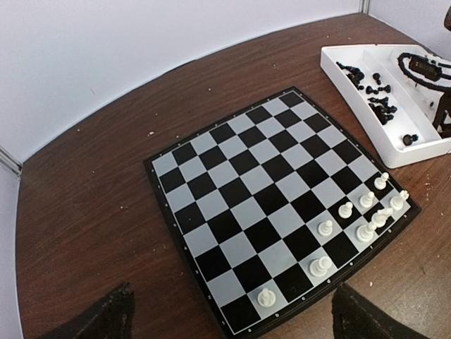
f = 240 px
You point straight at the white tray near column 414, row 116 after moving thirty centimetres right and five centimetres up.
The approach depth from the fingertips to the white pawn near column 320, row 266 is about ten centimetres.
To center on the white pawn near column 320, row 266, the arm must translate right.
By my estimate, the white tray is thirty-one centimetres from the camera.
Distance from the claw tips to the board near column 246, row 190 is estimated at twenty centimetres.
